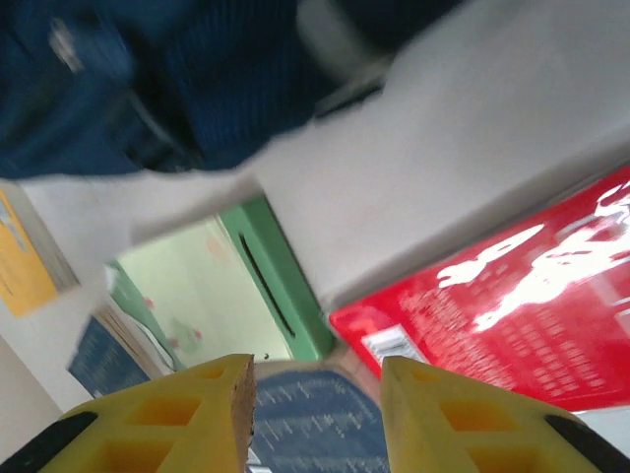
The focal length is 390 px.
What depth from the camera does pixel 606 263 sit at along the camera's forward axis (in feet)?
0.390

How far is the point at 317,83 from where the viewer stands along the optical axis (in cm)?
11.1

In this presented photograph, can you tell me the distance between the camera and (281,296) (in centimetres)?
20.1

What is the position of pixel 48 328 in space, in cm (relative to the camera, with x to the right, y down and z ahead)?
(-34.9, 12.1, 50.5)

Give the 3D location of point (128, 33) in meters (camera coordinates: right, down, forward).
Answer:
(-0.055, -0.060, 0.114)

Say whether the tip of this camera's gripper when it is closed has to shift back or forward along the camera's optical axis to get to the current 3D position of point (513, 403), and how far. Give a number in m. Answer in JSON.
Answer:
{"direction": "back", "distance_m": 0.026}

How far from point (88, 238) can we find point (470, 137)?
0.321 meters

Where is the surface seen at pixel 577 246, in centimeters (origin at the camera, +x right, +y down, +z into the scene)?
(8.4, 0.3, 12.2)

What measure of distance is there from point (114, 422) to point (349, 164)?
5.01 inches

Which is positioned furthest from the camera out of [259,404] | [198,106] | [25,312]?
[25,312]

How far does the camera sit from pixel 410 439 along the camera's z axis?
0.234ft

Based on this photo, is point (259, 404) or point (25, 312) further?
point (25, 312)

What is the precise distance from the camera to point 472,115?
0.130 meters

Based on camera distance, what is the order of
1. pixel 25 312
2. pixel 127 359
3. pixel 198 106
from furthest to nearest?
1. pixel 25 312
2. pixel 127 359
3. pixel 198 106

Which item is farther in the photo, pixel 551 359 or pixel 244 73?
pixel 551 359

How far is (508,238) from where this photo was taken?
0.132m

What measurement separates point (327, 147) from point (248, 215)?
0.053m

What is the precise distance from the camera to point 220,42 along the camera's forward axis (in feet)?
0.386

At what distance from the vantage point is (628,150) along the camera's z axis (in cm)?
11.1

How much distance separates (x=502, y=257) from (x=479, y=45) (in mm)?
71

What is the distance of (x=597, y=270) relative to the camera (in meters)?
0.121

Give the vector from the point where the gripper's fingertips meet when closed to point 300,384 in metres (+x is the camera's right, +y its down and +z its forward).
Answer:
(-0.009, 0.053, 0.132)

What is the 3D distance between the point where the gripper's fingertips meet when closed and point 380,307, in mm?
85

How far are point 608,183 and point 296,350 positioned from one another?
15.7cm

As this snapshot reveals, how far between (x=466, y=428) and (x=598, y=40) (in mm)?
108

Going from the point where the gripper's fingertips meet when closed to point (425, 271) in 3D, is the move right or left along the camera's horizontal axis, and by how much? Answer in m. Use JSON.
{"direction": "right", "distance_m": 0.044}

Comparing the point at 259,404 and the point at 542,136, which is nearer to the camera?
the point at 542,136
